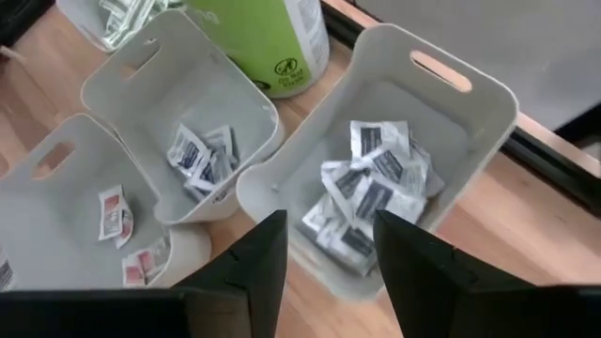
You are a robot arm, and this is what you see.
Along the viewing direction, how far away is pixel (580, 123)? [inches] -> Roughly 10.6 in.
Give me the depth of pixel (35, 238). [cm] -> That's 31.2 cm.
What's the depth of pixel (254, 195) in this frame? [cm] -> Close to 25.9 cm.
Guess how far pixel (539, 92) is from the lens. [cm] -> About 104.8 cm.
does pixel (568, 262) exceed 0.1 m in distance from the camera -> yes
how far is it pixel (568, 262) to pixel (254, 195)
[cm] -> Estimated: 26.7 cm.
